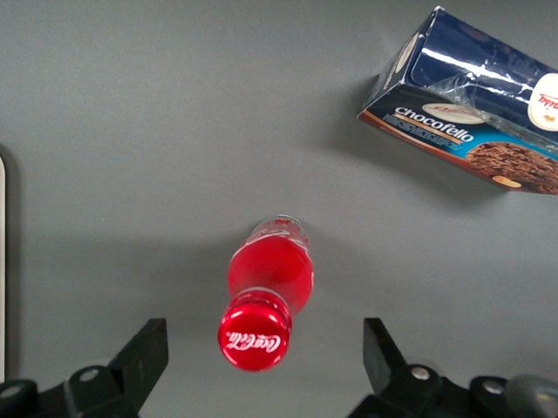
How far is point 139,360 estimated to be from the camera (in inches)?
4.59

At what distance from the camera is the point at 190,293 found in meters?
0.318

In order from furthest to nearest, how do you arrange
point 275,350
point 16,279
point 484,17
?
point 16,279 → point 484,17 → point 275,350

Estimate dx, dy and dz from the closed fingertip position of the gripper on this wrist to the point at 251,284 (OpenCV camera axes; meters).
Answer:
(-0.006, -0.017, 0.009)

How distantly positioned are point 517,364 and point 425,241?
5.99 inches

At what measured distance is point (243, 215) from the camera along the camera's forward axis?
309 millimetres

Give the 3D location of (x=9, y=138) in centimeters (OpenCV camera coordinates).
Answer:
(-25.2, -6.5, 30.6)

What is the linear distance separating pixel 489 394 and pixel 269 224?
0.203 meters

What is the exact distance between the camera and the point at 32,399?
0.096 meters

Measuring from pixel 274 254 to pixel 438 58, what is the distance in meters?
0.136

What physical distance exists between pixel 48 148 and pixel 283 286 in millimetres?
274

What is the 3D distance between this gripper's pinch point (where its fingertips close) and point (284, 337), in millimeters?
29

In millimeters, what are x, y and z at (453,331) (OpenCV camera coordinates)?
(162, 116, 317)

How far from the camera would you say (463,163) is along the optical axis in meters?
0.283

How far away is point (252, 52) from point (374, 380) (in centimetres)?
27.3

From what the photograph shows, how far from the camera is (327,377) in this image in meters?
0.323

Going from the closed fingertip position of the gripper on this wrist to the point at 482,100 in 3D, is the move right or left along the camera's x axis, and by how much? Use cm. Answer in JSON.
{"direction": "right", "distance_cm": 11.6}

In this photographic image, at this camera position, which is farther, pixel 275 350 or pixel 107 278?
pixel 107 278

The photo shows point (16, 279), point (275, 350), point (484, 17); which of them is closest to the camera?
point (275, 350)

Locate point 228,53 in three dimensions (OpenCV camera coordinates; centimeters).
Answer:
(-4.8, -13.8, 29.5)

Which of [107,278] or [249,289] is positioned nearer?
[249,289]

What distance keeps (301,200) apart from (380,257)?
90 millimetres

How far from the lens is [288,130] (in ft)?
0.987

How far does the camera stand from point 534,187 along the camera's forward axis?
26.0 cm

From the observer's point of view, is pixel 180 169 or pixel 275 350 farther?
pixel 180 169

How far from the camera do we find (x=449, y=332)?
12.47 inches

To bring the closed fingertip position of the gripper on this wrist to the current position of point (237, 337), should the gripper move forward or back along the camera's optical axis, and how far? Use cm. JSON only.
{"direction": "back", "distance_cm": 2.8}
